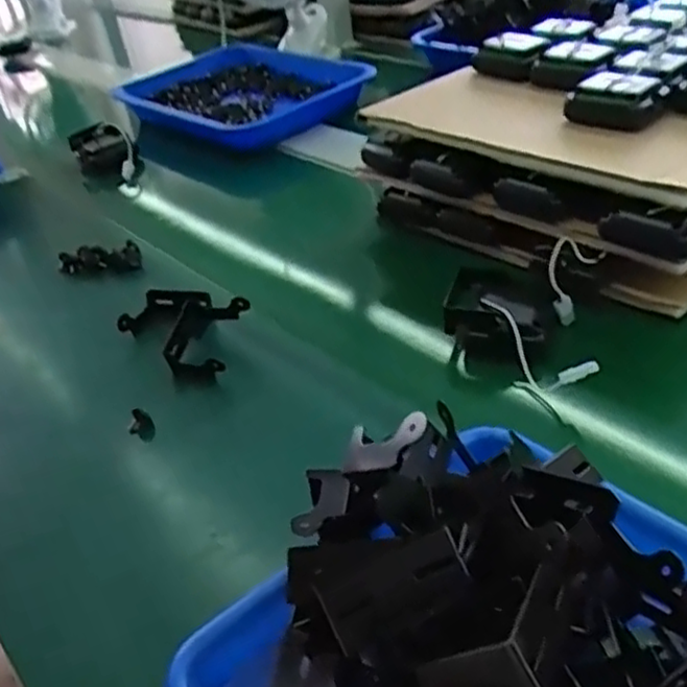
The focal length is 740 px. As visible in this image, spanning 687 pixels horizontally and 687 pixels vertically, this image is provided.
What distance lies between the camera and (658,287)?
1.917 ft

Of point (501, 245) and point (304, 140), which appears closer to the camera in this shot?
point (501, 245)

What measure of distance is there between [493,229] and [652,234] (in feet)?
0.50

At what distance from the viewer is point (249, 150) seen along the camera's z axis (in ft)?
3.37

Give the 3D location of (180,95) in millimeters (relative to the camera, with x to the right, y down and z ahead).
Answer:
(-277, -420, 1247)

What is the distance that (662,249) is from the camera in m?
0.54

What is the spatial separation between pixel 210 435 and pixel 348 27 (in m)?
1.02

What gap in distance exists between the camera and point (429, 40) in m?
1.17

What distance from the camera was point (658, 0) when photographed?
97.9 centimetres

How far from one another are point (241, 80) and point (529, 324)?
844 millimetres

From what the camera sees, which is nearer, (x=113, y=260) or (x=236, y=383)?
(x=236, y=383)

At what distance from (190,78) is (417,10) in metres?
0.41

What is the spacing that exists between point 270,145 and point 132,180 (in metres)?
0.21

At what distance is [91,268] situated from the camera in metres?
0.80

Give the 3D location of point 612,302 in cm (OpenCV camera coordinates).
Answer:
(21.4, -3.3, 58.5)

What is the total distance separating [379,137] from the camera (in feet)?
2.40

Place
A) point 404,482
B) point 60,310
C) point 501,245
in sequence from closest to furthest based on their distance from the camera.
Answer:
point 404,482, point 501,245, point 60,310

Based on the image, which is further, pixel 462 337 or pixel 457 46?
pixel 457 46

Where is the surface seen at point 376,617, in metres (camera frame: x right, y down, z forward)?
(0.015, 0.126, 0.338)

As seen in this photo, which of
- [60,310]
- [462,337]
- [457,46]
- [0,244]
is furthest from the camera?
[457,46]

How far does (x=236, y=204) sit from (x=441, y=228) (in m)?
0.53

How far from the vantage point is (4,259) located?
99.0 cm

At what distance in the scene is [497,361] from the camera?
57.6 centimetres
